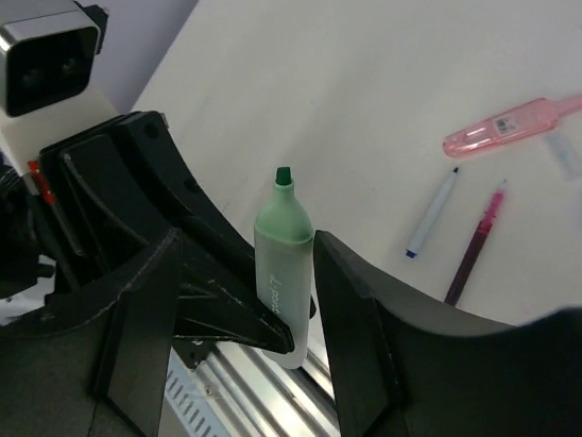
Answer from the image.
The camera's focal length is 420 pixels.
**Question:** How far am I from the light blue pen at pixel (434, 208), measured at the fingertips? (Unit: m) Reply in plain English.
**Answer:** The straight-line distance between the gripper tips and the light blue pen at pixel (434, 208) is 0.265m.

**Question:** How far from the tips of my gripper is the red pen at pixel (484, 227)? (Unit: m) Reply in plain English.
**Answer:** The separation between the fingertips and the red pen at pixel (484, 227) measures 0.264m.

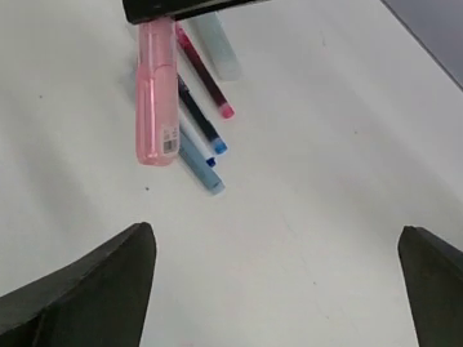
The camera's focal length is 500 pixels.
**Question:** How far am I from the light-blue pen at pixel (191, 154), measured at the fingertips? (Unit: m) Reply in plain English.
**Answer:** The straight-line distance between the gripper tips and the light-blue pen at pixel (191, 154) is 0.248m.

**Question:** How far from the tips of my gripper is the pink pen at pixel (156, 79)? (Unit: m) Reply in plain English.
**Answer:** The separation between the fingertips and the pink pen at pixel (156, 79) measures 0.120m.

